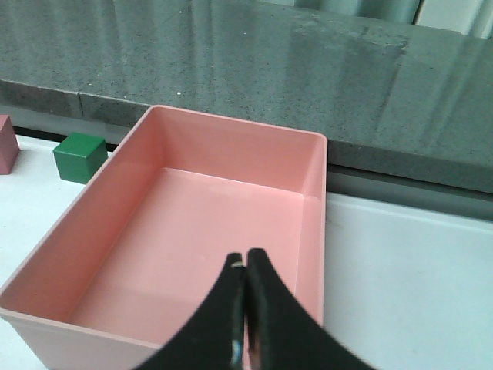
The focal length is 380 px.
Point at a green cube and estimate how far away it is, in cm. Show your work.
Position in the image: (81, 153)
Endpoints: (75, 181), (84, 134)
Apparent size = sqrt((84 - 75)^2 + (181 - 134)^2) = 48 px
Physical size: about 6.6 cm
Distance from the camera = focal length * physical size / apparent size = 380 * 6.6 / 48 = 52.2 cm
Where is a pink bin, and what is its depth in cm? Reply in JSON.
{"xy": [196, 188], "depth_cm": 53.5}
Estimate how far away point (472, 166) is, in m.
0.497
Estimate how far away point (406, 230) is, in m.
0.523
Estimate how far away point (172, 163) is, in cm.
56.0
